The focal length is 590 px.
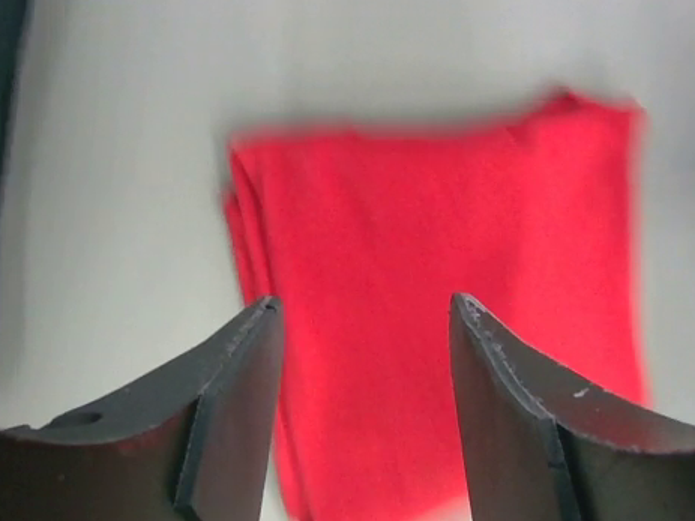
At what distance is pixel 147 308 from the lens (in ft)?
0.903

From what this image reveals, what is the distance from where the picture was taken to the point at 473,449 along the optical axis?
0.376 feet

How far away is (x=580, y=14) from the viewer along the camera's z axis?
34.5 centimetres

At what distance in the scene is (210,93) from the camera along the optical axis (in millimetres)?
272

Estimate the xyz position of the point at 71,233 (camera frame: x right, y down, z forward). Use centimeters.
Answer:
(-12.1, -1.2, 25.8)

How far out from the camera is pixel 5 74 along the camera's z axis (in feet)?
0.734

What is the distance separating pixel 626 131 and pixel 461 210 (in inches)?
5.27

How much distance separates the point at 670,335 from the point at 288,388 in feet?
0.950

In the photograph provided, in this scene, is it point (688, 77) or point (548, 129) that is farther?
point (688, 77)

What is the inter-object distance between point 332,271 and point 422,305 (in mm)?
54

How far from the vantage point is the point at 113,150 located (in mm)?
260

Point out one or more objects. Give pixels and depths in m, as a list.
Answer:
- red t-shirt (475, 210): 0.314 m

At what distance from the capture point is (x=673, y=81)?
0.382m

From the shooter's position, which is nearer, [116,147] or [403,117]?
[116,147]

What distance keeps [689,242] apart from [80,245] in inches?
15.38

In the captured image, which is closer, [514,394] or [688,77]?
[514,394]

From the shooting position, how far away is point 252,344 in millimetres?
111

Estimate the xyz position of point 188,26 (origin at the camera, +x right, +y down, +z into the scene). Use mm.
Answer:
(-73, -107, 263)
